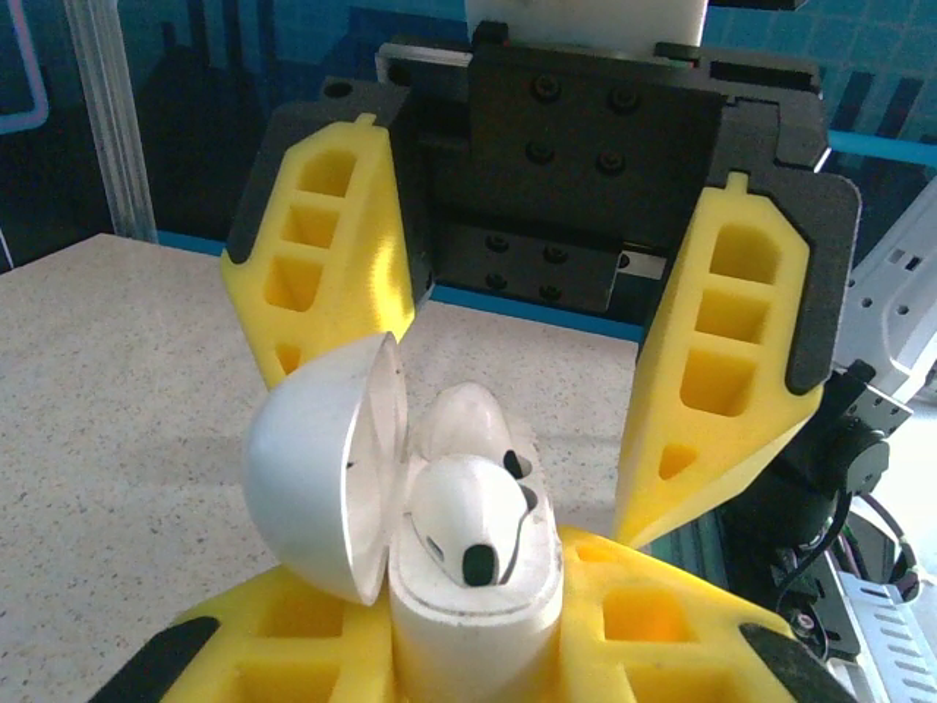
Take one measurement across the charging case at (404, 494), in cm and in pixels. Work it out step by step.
Actual span ~ 4.5 cm
Opposite edges: (293, 373), (552, 654)
Span in pixels = sqrt((552 - 293)**2 + (654 - 373)**2) = 382 px
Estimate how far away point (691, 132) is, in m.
0.115
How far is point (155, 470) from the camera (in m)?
0.408
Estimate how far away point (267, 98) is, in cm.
67.4
